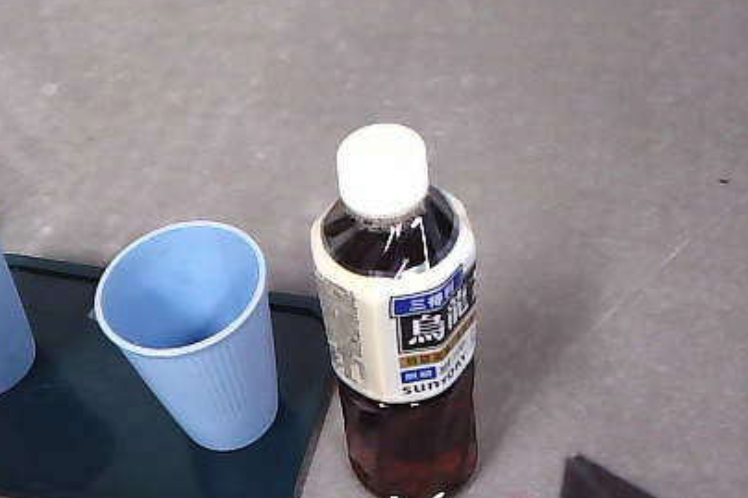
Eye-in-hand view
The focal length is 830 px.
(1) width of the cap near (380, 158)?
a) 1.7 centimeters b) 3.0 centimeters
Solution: b)
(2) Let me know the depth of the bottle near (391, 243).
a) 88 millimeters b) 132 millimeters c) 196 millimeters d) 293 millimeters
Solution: d)
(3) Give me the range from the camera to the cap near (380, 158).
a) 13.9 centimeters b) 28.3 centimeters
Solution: b)
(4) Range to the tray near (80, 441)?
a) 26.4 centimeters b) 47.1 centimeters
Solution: b)
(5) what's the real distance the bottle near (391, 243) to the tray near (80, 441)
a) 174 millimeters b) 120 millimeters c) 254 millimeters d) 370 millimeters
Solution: c)
